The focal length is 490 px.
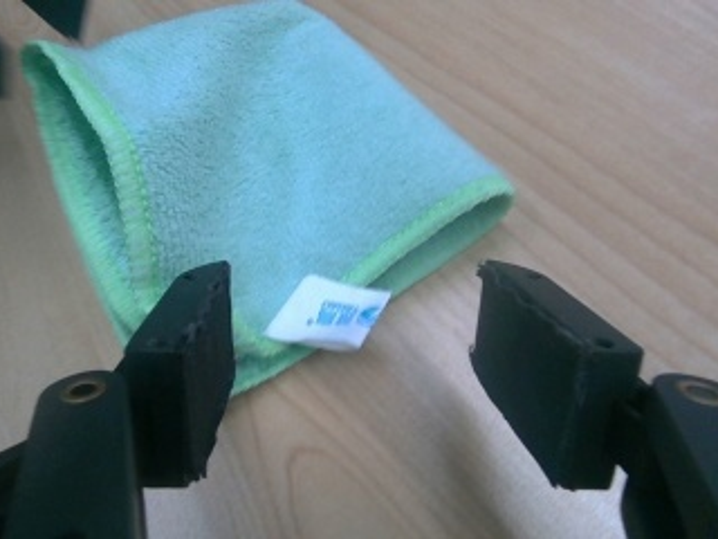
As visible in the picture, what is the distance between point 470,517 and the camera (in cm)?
12.4

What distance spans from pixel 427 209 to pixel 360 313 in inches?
1.42

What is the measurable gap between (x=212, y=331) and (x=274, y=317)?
49 mm

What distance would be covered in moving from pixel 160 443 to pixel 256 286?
0.071m

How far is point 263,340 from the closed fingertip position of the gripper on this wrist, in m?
0.031

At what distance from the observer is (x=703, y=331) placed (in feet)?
0.458

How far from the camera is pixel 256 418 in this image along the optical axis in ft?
0.465

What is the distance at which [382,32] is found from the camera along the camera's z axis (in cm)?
21.9

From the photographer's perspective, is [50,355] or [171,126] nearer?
[171,126]

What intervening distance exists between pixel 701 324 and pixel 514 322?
0.084 meters

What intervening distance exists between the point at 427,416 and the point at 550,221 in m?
0.074

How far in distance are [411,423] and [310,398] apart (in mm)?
30

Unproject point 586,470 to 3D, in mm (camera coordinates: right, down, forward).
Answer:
(34, 30, 76)

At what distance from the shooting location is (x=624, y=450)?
0.239ft

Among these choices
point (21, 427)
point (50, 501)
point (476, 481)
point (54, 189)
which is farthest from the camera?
point (54, 189)

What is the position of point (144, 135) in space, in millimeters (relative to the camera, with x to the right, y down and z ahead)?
(-56, -35, 123)

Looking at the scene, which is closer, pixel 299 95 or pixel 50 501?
pixel 50 501

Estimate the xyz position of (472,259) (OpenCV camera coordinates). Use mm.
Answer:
(35, -3, 158)

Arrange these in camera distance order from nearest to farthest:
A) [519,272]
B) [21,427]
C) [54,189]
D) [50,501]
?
[50,501] → [519,272] → [21,427] → [54,189]

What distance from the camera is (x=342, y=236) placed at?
14.9cm

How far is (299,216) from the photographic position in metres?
0.153

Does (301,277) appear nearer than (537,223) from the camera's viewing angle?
Yes

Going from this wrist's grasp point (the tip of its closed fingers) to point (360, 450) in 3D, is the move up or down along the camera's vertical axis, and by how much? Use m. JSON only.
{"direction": "down", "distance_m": 0.043}

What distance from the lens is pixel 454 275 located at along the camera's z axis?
156mm

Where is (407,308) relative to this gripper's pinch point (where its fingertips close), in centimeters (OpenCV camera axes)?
(1.6, 0.6, 4.0)

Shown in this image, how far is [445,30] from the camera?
0.703 feet

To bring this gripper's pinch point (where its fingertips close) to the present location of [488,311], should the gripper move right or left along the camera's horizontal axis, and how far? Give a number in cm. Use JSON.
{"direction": "right", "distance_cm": 2.7}
